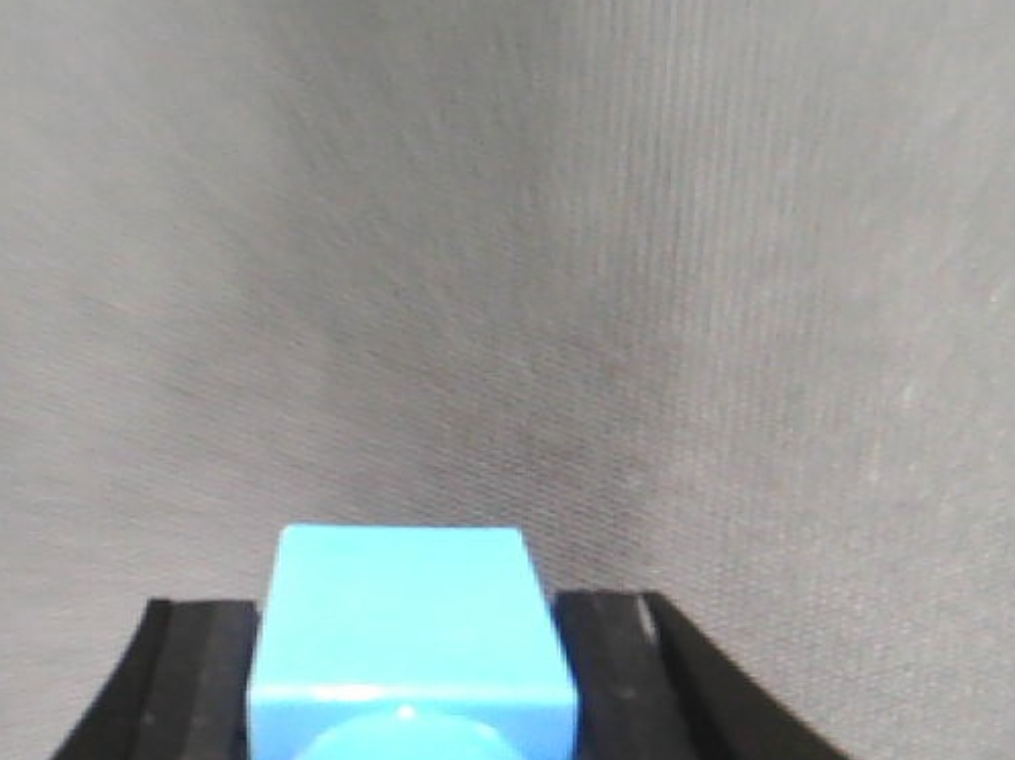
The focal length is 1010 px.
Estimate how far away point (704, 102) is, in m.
0.187
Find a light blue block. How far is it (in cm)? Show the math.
Position in the image: (412, 701)
Edge pixels: (249, 723), (575, 723)
Size in the image = 575 - 249 = 326 px
Actual size ~ 2.8 cm
Distance = focal length * actual size / size in the image = 1010 * 2.8 / 326 = 8.7 cm
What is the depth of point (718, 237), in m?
0.193
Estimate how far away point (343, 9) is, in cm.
18.6
